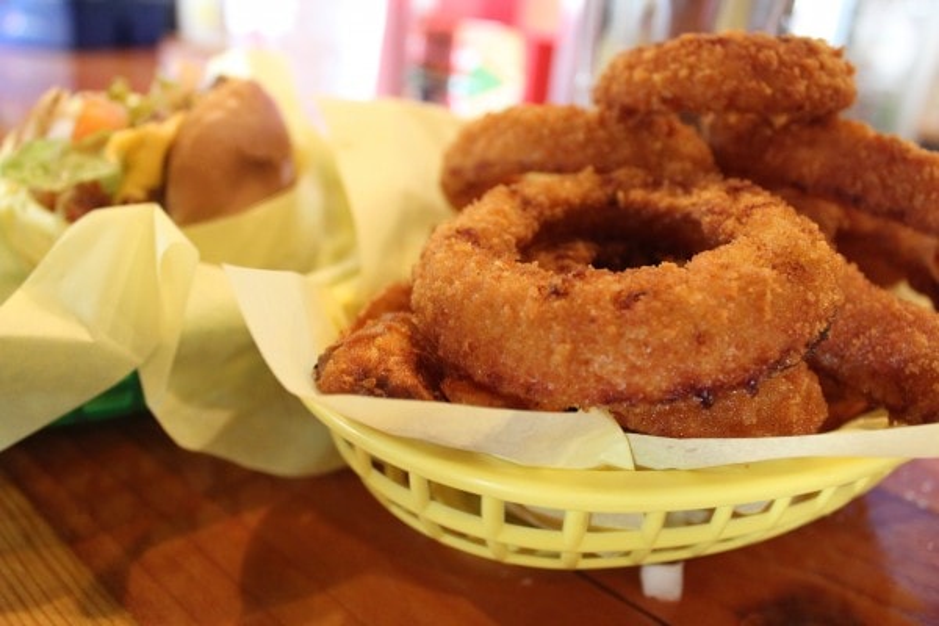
Prompt: Does the fried food at column 625, row 304 or the toasted bun top sit farther from the camera?
1) the fried food
2) the toasted bun top
Response: 2

Prompt: Could you estimate how far the spot at pixel column 379, row 136 is from the camera?
1) 31.5cm
2) 48.9cm
3) 20.3cm
Response: 2

Prompt: Which is further into the scene, the spot at pixel column 216, row 426 or the yellow plastic basket at column 592, row 500?
1) the yellow plastic basket at column 592, row 500
2) the spot at pixel column 216, row 426
Response: 2

Prompt: What is the depth value of the spot at pixel column 586, row 335?
1) 29.3cm
2) 52.5cm
Response: 1

Prompt: Report the point-to-point distance between the fried food at column 625, row 304 and the yellow plastic basket at column 592, row 500.
1) 2.5cm
2) 4.8cm
3) 1.3cm
Response: 2

Prompt: From this vantage point, how far off is the spot at pixel column 863, row 243?
1) 82.2cm
2) 9.8cm
3) 19.9cm
4) 40.4cm
Response: 4

Prompt: Report the point-to-point distance between the spot at pixel column 586, row 335 and the toasted bun top at column 227, row 154.
1) 157.0cm
2) 20.0cm
3) 79.0cm
4) 39.8cm
Response: 2

